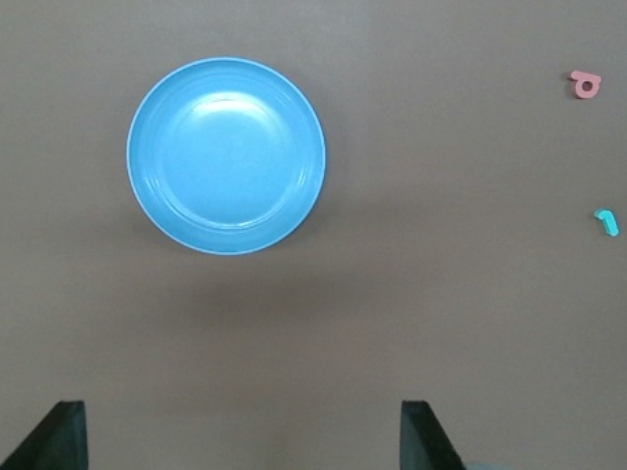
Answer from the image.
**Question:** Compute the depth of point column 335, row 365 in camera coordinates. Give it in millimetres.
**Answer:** 617 millimetres

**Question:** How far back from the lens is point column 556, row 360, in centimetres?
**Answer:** 63.8 centimetres

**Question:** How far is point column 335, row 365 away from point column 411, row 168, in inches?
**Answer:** 9.3 inches

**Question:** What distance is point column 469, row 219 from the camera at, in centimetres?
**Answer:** 58.8 centimetres

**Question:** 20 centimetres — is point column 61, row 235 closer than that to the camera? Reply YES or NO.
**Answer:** NO

